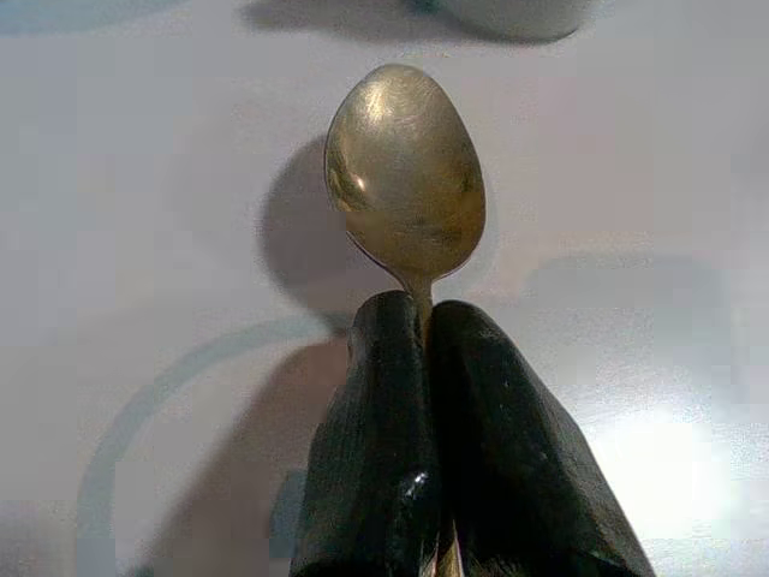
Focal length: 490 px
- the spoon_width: 39 millimetres
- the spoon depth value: 120 millimetres
